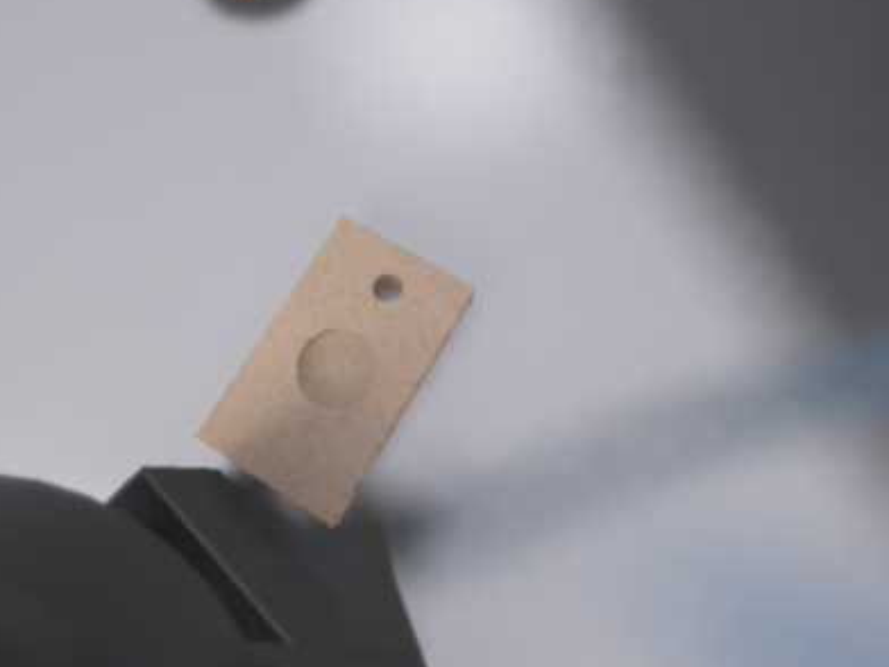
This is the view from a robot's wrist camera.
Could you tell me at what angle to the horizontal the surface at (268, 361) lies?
0°
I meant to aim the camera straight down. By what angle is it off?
13°
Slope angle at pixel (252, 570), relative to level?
90°
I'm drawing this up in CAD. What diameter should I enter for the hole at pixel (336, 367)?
3 cm
